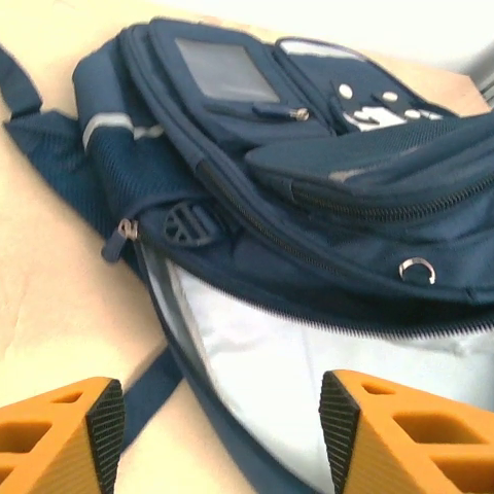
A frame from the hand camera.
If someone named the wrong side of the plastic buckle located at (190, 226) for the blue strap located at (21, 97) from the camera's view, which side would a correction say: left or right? left
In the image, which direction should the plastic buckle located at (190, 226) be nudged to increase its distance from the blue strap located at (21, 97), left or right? right
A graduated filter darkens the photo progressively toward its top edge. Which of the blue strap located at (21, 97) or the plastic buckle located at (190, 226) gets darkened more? the blue strap
